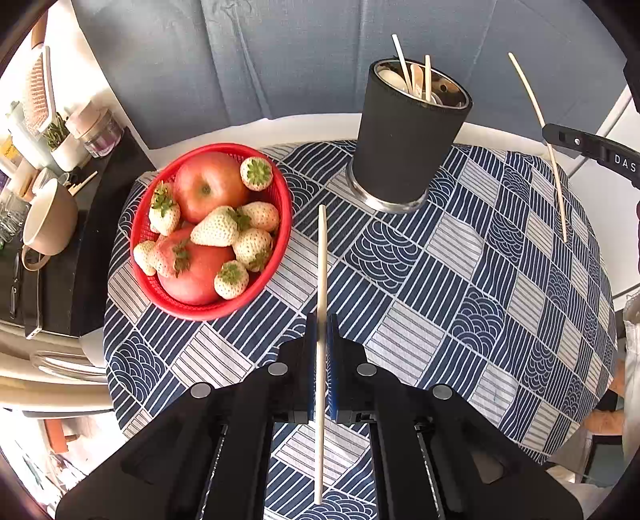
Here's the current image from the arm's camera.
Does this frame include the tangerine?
Nope
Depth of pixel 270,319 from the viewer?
25.2 cm.
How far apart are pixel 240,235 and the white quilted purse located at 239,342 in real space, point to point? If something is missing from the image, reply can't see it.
can't see it
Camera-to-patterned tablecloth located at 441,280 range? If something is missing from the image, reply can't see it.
It's roughly 27.0 cm from the lens.
